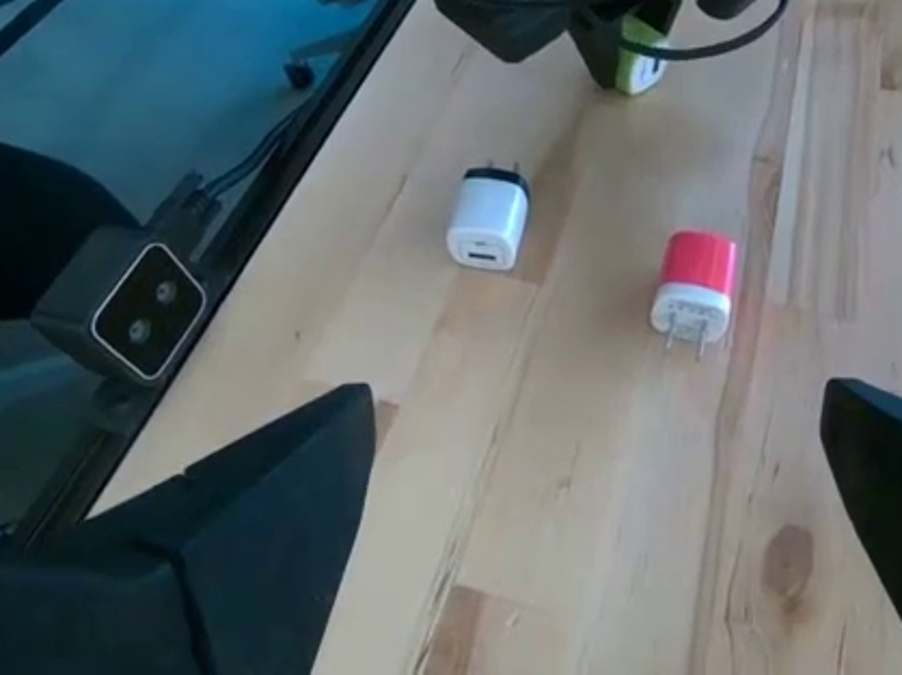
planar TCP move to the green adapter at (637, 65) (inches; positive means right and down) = +1.4, -1.4
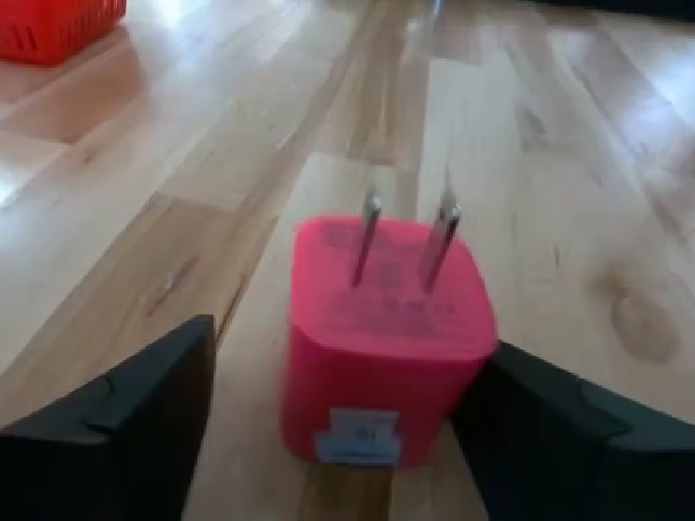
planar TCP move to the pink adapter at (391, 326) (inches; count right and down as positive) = +0.3, -0.8
